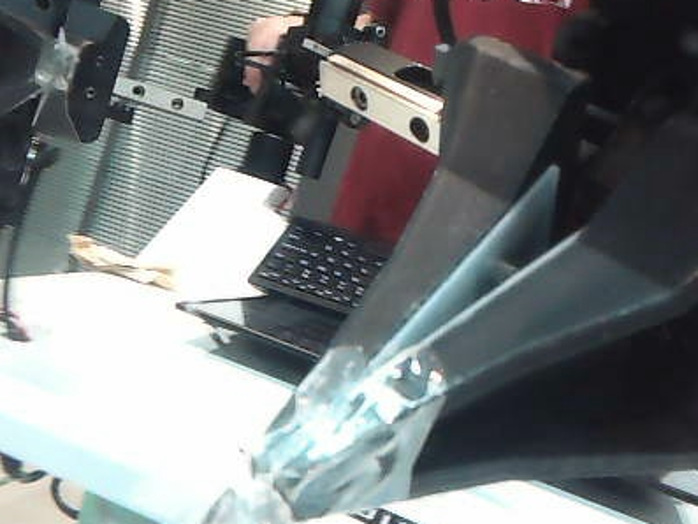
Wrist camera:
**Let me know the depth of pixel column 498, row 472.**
about 123 millimeters

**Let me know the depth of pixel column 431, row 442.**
about 119 millimeters

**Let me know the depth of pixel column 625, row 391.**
about 136 millimeters

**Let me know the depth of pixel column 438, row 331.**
about 115 millimeters

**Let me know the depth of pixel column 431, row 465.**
about 116 millimeters

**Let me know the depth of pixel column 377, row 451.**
about 101 millimeters

